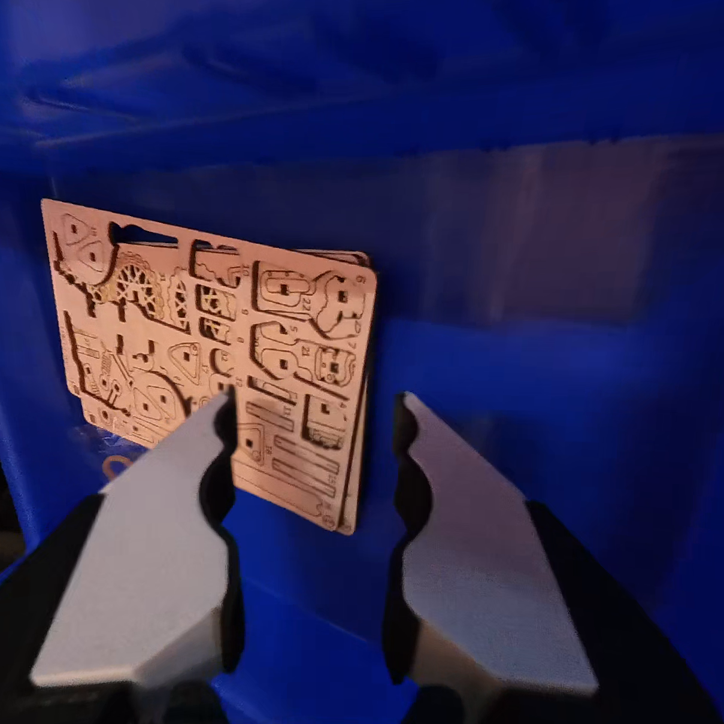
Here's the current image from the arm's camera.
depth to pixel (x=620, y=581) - 0.134m
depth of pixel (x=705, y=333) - 0.116m
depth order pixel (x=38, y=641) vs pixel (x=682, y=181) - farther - pixel (x=682, y=181)
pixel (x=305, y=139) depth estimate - 0.135m
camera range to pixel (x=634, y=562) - 0.132m
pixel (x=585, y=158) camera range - 0.122m
